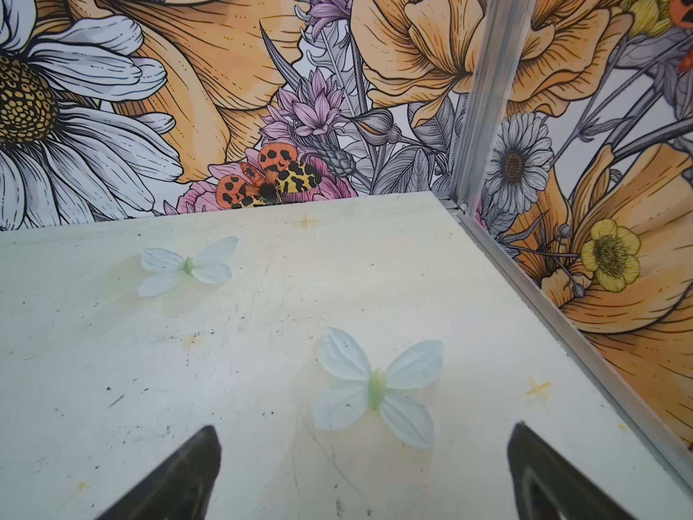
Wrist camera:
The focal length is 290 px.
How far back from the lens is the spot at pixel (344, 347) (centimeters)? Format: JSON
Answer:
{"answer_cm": 24.4}
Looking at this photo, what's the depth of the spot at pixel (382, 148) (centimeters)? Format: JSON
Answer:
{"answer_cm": 44.3}
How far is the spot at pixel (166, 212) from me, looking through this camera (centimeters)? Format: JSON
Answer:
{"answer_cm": 44.1}
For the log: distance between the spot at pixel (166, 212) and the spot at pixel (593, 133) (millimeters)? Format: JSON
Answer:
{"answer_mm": 532}
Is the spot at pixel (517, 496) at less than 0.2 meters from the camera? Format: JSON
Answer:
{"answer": true}
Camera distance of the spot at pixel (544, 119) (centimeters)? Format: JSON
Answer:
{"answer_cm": 33.4}
